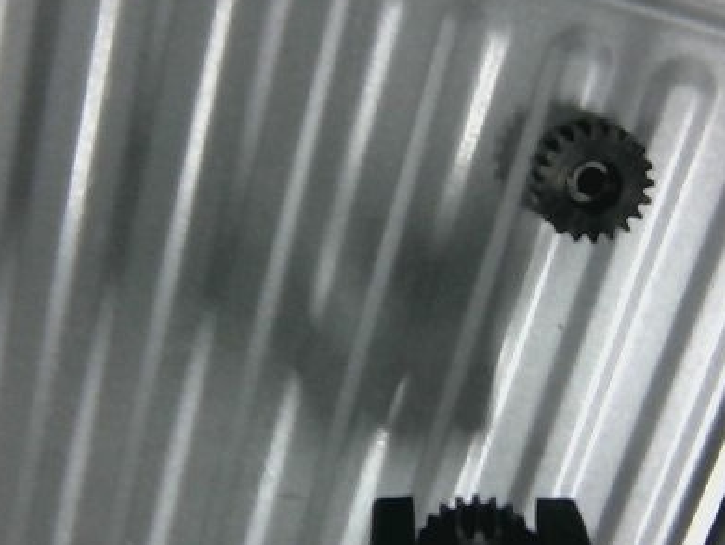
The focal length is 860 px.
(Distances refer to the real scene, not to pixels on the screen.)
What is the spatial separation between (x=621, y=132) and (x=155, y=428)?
0.363 ft

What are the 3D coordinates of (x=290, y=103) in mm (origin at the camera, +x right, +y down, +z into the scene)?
(-13, -32, 164)

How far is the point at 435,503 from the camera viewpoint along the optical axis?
0.604 ft

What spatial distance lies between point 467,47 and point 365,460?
0.284 feet

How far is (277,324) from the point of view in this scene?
17.6 centimetres

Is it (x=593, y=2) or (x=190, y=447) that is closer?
(x=593, y=2)

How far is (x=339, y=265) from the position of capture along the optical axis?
0.563 feet

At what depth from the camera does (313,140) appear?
0.165 metres

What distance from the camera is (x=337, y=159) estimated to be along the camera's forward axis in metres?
0.166

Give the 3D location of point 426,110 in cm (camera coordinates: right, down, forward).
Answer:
(1.2, -3.1, 16.2)

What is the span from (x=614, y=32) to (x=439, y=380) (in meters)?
0.076

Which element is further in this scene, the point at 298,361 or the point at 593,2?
the point at 298,361

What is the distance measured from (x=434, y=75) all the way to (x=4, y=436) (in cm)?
11.5

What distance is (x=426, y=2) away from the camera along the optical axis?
0.157 meters

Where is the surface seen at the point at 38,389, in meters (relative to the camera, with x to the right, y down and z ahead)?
(-0.066, 0.024, 0.182)

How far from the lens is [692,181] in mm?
163

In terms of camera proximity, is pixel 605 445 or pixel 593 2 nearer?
pixel 593 2

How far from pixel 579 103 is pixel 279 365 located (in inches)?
3.10

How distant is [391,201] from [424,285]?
0.018 m

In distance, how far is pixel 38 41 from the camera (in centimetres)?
16.3

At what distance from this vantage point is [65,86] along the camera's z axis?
0.542 feet
